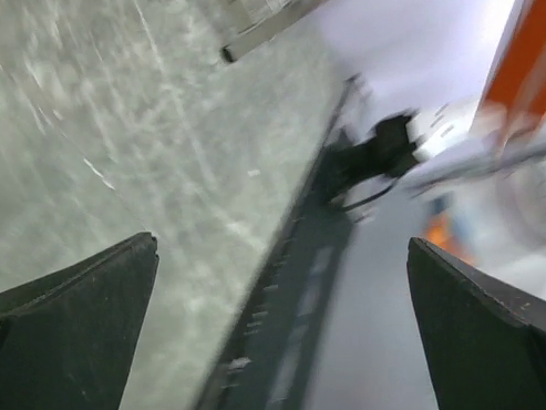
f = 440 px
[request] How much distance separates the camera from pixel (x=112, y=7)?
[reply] Depth: 44.1 cm.
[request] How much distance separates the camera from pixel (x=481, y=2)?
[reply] Depth: 76.4 cm.
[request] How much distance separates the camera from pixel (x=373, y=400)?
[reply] Depth: 63.5 cm.
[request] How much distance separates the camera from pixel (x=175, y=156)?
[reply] Depth: 45.6 cm.
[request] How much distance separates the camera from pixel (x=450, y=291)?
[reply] Depth: 10.4 cm.
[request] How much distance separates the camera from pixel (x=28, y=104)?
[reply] Depth: 34.7 cm.
